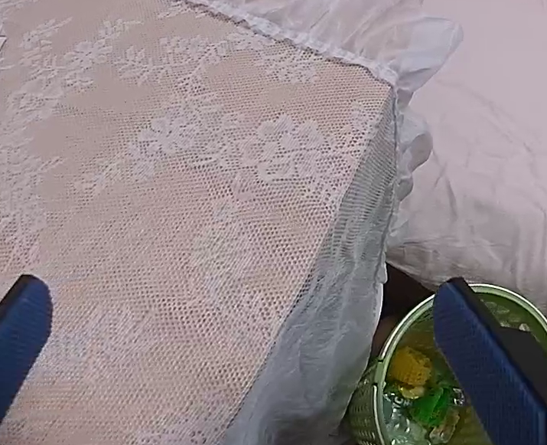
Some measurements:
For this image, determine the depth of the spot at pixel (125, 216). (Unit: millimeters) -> 242 millimeters.
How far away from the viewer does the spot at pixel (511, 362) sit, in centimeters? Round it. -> 8 centimeters.
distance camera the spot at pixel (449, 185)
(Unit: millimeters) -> 648 millimeters.
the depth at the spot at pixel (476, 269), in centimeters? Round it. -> 64 centimeters.
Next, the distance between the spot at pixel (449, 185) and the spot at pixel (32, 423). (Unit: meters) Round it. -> 0.60 meters.
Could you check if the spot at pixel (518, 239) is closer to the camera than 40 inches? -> Yes.
